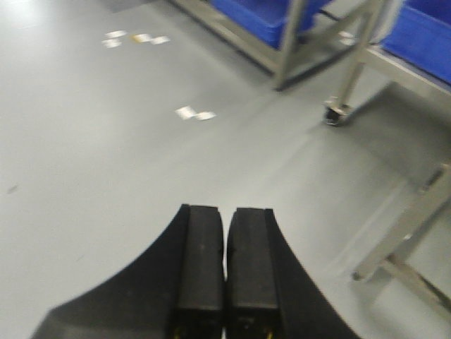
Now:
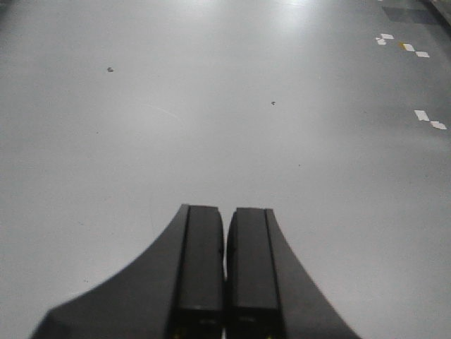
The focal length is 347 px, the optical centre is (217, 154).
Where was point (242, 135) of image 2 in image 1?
[237, 138]
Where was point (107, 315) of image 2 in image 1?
on the gripper
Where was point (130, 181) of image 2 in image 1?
[125, 185]
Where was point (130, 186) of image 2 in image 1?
[125, 190]
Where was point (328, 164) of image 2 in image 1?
[324, 166]
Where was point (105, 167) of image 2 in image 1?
[99, 171]
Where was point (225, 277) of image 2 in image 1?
on the gripper
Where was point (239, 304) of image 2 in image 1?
on the gripper
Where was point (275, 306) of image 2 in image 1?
on the gripper
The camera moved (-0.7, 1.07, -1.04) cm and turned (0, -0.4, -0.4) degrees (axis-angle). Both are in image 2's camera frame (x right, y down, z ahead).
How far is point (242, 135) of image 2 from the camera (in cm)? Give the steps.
In image 1: (237, 138)
Lens distortion: small
Corrected for the turn = (237, 138) rotated by (0, 0.4, 0.4) degrees = (240, 138)
Disparity in y = 138 - 135 = 3 px, too small to triangulate
Estimated depth ~ 139.0 cm
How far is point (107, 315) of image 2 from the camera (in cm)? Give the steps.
In image 1: it moves with the camera, so can't triangulate
Estimated depth ~ 6.3 cm
